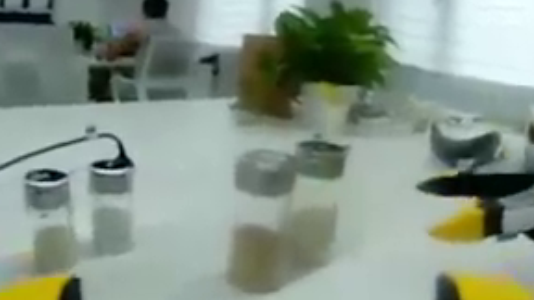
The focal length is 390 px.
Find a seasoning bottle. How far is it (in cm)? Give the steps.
Pixel: (264, 175)
Endpoints: (234, 219), (283, 223)
Apparent size = sqrt((283 - 234)**2 + (223 - 219)**2) = 49 px
Real size ~ 4.2 cm
Depth = focal length * real size / apparent size = 390 * 4.2 / 49 = 33.4 cm
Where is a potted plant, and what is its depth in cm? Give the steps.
Pixel: (330, 58)
Endpoints: (289, 94), (370, 13)
Apparent size = sqrt((370 - 289)**2 + (94 - 13)**2) = 115 px
Real size ~ 33.2 cm
Depth = focal length * real size / apparent size = 390 * 33.2 / 115 = 112.6 cm
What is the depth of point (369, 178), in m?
0.69
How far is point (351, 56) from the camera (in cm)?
103.2
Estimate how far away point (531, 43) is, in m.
1.92
